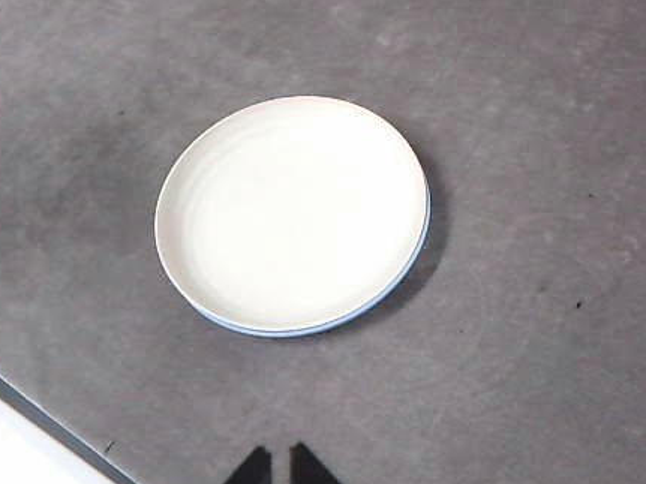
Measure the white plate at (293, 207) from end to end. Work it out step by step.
True span ≈ 20.0 cm
Edges: (169, 277), (414, 155)
Apparent span = √((414 − 169)² + (277 − 155)²) = 274 px
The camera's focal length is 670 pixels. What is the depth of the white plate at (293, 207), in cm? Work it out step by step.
Depth = focal length × true span / apparent span = 670 × 20.0 / 274 = 48.9 cm
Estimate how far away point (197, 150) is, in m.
0.552
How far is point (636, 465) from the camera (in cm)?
38.5
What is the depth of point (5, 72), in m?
0.699
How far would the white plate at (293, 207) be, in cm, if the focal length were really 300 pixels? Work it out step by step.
Depth = focal length × true span / apparent span = 300 × 20.0 / 274 = 21.9 cm
